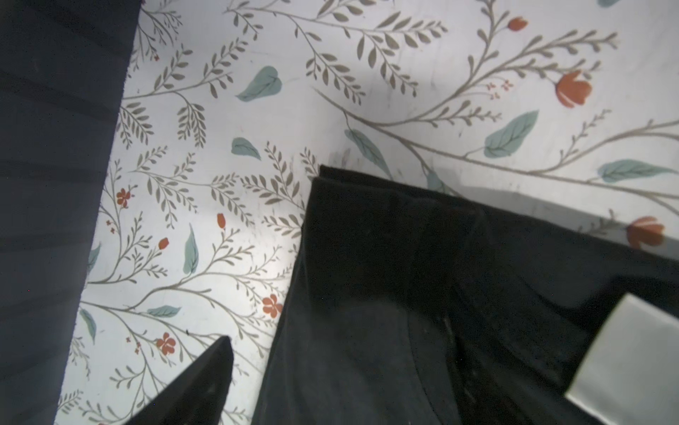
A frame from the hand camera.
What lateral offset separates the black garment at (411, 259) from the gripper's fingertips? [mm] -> 36 mm right
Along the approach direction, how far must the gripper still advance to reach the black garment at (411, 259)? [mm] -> Around 32 mm
